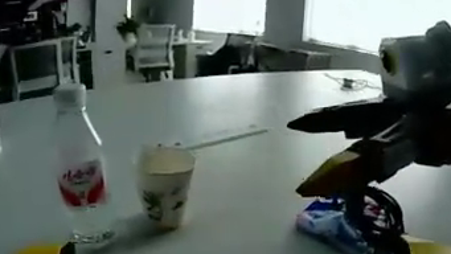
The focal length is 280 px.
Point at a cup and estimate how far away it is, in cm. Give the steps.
Position in the image: (159, 159)
Edge pixels: (154, 221), (169, 147)
Apparent span = sqrt((169 - 154)^2 + (221 - 147)^2) = 76 px
True span: about 9.1 cm
Depth = focal length * true span / apparent span = 280 * 9.1 / 76 = 33.5 cm
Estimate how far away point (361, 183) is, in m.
0.18
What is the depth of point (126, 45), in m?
3.00
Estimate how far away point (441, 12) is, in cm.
165.9
